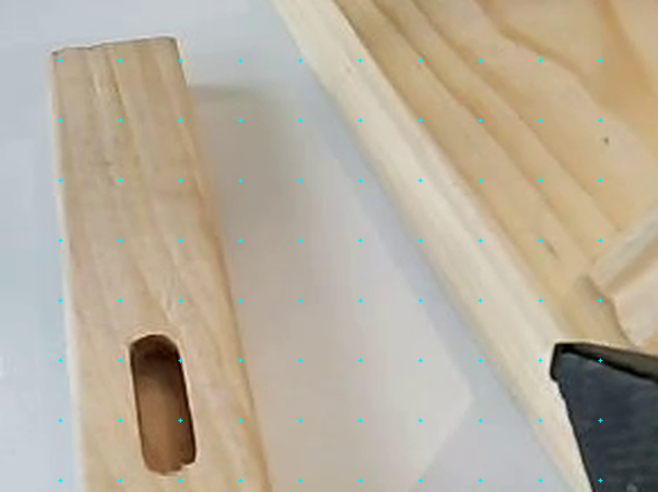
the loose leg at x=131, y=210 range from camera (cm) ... 15.5
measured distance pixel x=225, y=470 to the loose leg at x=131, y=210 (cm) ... 6.6
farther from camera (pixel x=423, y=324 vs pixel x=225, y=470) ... pixel x=423, y=324
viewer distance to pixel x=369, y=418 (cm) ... 15.9
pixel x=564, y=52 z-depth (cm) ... 20.8
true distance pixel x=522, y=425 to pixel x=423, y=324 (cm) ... 3.4
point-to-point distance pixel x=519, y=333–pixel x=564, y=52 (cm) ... 9.3
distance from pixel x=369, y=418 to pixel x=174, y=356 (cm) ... 5.1
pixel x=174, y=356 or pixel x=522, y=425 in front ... pixel x=174, y=356
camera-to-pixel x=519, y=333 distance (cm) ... 15.7
